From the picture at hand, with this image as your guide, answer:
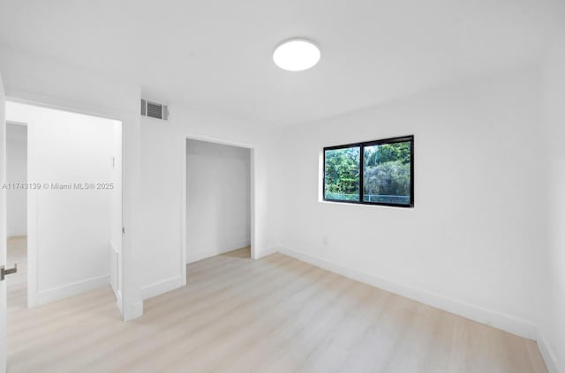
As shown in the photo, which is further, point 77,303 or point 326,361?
point 77,303

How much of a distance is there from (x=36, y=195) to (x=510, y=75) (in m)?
5.05

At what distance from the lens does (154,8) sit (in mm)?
1305

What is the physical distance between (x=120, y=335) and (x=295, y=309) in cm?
167

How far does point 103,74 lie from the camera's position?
2059 mm

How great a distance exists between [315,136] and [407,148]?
4.75 feet

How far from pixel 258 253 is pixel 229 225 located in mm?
917

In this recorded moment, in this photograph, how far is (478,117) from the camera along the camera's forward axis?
2172mm

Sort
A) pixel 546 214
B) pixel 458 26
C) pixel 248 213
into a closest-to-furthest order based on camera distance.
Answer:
pixel 458 26
pixel 546 214
pixel 248 213

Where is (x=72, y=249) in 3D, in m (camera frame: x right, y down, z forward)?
(-2.62, 0.78, 2.67)

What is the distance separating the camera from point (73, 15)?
1.36 meters

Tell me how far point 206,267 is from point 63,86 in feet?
9.35

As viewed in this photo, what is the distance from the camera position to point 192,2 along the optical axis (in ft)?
4.12

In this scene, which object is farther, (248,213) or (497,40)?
(248,213)

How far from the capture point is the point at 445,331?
2.02 m

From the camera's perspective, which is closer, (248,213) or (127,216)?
(127,216)

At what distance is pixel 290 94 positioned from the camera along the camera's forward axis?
2590mm

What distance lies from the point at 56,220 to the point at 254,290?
255cm

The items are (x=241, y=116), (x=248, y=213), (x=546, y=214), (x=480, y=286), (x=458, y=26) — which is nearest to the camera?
(x=458, y=26)

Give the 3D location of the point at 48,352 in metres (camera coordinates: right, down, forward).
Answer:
(-1.90, 1.35, 1.74)

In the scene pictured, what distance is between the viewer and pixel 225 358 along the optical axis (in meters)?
1.70

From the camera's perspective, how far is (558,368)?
1.50 m

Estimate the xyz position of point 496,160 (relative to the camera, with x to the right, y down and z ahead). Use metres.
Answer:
(2.08, -0.26, 2.08)
